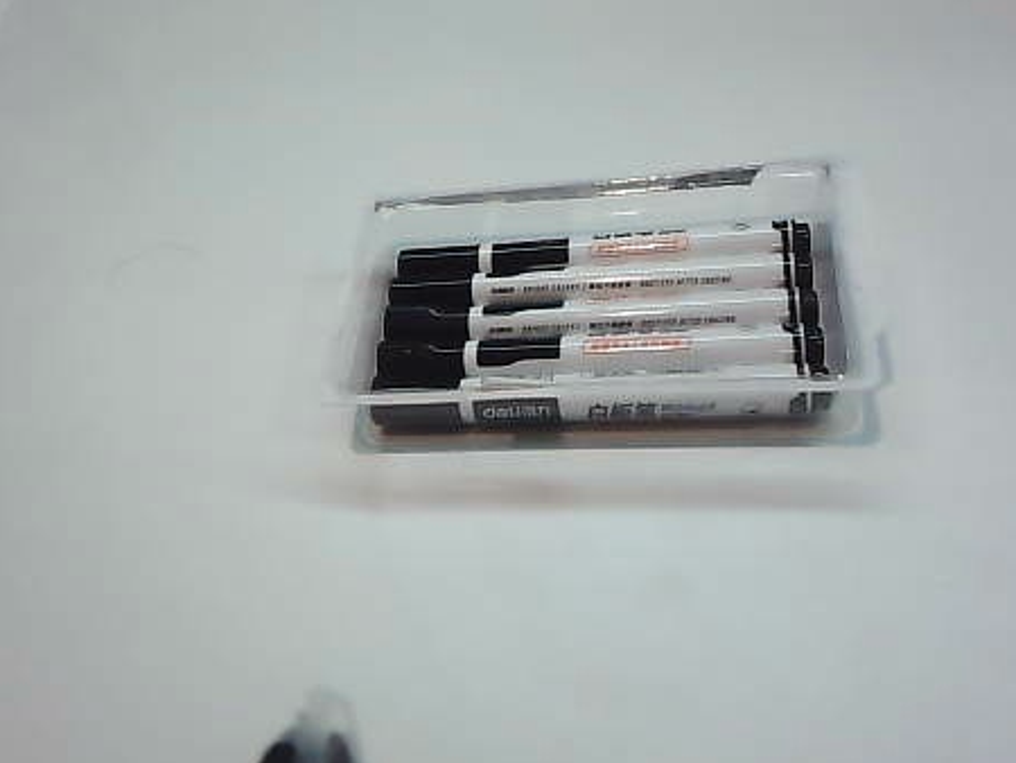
[request] Give the pixel coordinates of the packaging box.
[reply] (845,384)
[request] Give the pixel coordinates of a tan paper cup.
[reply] Not in view
